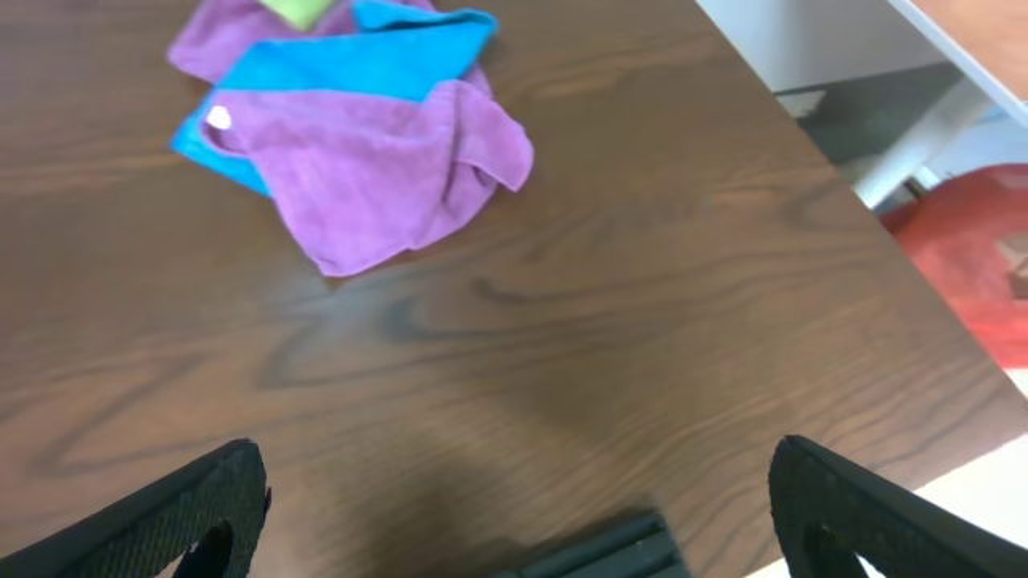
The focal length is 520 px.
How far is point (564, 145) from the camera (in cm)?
50.5
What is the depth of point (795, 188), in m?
0.512
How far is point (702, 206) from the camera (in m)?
0.488
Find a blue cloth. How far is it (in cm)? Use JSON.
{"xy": [415, 47], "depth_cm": 48.4}
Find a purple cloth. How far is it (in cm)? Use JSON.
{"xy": [383, 167], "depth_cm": 42.7}
